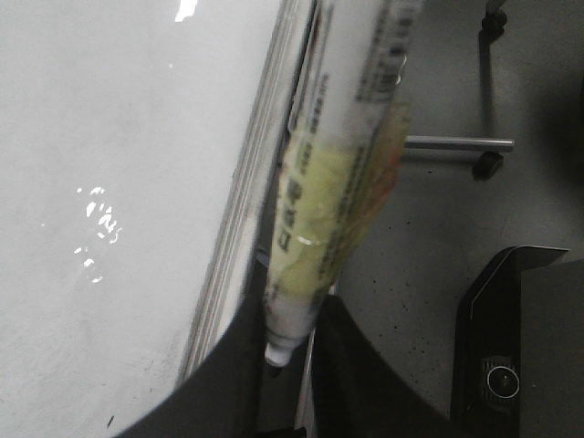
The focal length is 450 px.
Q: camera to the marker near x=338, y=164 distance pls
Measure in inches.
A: 3.1 in.
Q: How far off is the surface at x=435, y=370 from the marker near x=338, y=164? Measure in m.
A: 0.896 m.
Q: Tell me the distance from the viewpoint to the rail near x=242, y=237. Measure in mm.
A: 212 mm.
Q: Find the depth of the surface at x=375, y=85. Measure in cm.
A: 7.1 cm.
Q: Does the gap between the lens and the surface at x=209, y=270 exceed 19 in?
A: No.
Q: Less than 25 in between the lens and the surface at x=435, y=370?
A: No.
